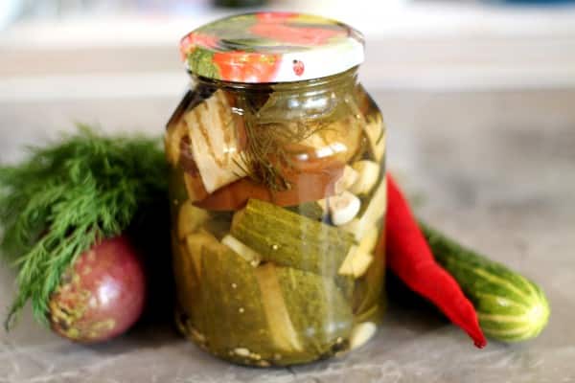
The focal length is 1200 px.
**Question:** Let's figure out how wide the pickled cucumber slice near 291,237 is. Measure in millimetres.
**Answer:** Just about 24 mm.

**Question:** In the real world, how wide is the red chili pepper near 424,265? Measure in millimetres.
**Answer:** Around 19 mm across.

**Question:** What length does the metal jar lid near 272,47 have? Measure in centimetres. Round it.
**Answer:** 8 cm, roughly.

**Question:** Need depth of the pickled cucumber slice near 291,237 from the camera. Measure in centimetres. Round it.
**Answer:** I'd say 55 cm.

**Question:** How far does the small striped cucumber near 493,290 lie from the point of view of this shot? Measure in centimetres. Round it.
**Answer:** The depth is 58 cm.

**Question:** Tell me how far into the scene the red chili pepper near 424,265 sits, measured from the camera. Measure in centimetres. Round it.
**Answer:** About 61 cm from the camera.

